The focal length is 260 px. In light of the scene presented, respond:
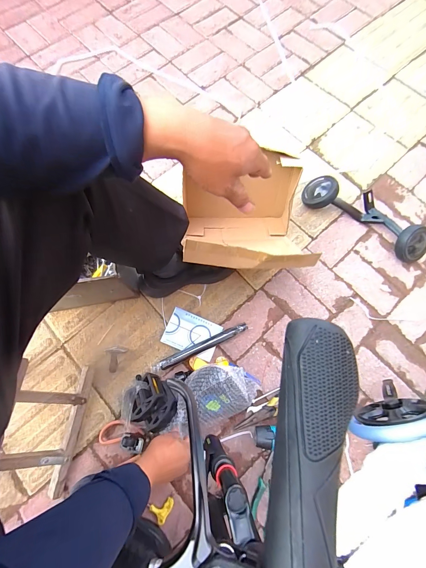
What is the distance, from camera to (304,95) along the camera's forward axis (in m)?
1.045

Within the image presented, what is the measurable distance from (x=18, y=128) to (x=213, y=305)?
0.587 m

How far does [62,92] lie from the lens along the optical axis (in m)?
0.241

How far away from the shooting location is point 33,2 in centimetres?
118.8

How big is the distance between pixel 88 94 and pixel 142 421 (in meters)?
0.632

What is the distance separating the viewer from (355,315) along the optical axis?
30.05 inches

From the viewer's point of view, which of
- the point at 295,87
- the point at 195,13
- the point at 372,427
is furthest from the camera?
the point at 195,13

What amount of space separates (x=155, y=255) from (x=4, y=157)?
1.013ft

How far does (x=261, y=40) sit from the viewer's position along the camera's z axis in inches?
46.96

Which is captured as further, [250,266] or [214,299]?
[214,299]

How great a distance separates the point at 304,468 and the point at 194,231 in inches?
28.12

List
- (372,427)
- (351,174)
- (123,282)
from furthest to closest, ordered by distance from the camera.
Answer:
(351,174) → (123,282) → (372,427)

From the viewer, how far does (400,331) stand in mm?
756

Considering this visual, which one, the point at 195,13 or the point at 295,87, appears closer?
the point at 295,87

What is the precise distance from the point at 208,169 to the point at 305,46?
1.316m

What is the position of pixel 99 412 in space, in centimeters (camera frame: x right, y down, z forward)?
(-29.0, 32.9, 67.3)

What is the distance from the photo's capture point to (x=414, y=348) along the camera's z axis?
2.430 feet

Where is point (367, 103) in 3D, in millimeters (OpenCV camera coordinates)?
(603, -703, 1028)

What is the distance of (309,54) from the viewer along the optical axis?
1134 millimetres

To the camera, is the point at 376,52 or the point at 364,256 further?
the point at 376,52

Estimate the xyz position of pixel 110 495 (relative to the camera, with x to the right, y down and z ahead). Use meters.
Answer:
(-0.141, 0.292, 0.363)

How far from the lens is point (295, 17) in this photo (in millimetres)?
1192

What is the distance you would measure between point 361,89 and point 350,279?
2.680ft
